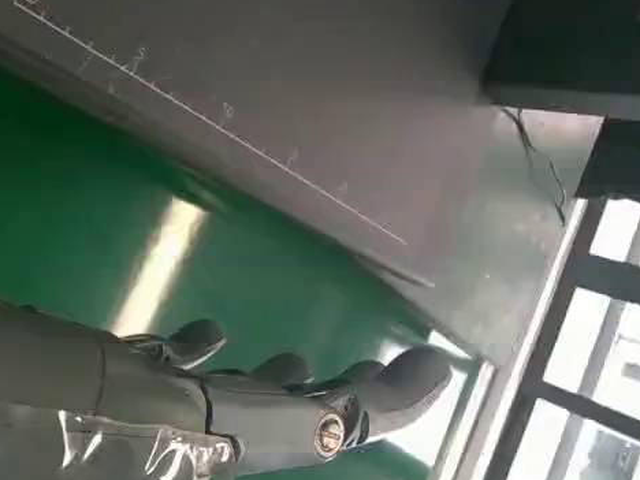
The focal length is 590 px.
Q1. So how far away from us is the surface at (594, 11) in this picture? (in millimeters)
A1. 296

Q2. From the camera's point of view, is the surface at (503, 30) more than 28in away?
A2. no

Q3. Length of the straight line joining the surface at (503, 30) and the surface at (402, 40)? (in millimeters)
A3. 84

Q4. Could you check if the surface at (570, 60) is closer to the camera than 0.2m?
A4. no

